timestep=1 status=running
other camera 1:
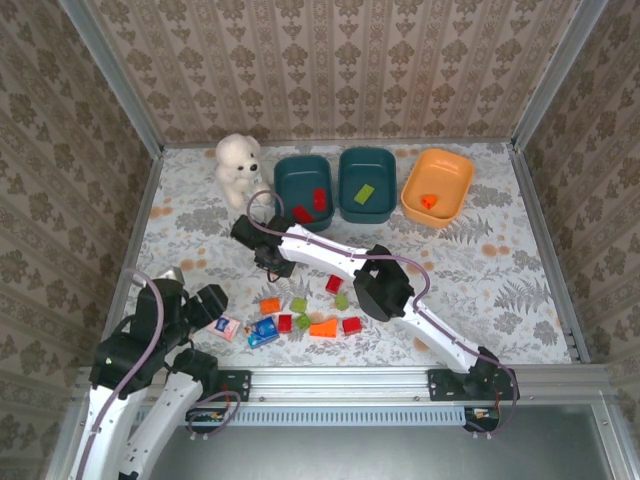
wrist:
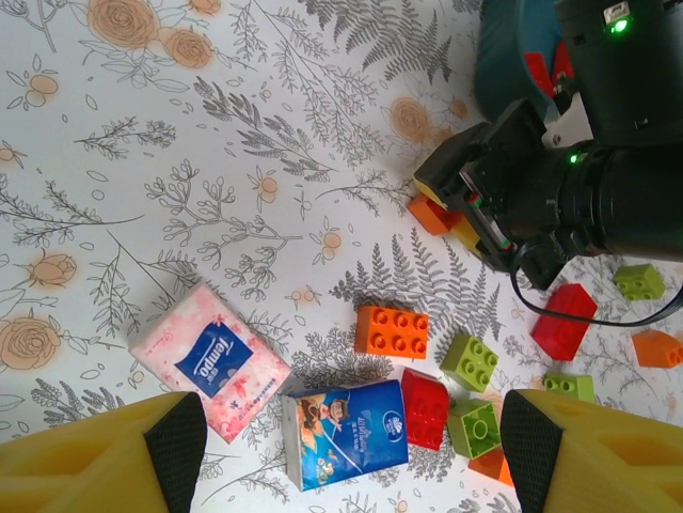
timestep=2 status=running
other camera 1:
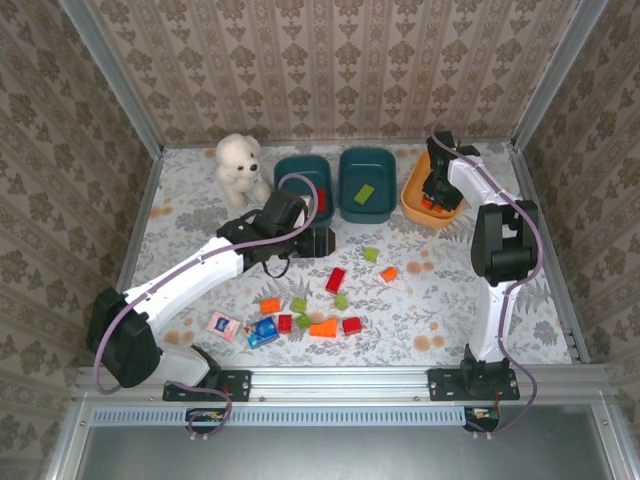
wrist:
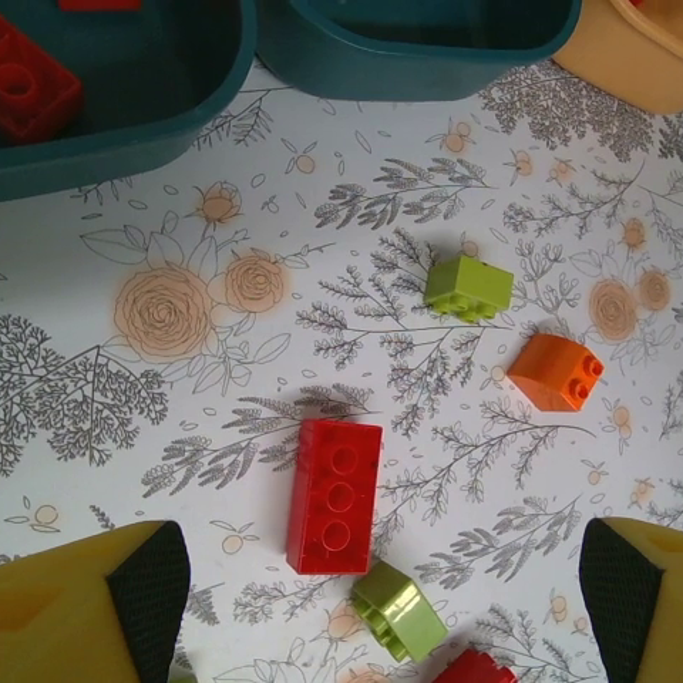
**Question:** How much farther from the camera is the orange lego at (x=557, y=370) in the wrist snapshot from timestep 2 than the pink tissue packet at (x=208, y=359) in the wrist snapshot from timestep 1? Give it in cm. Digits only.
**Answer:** 6.6

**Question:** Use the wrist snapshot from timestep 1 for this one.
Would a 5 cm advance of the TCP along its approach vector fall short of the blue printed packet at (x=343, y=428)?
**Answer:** Yes

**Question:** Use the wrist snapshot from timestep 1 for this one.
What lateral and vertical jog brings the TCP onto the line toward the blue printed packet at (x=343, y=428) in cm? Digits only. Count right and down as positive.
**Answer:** -0.3, 13.0

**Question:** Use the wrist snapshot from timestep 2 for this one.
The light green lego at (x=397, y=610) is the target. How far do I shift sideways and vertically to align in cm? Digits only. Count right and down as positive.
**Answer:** 0.8, 13.1

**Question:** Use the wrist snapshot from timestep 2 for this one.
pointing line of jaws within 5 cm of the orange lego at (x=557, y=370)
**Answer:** No

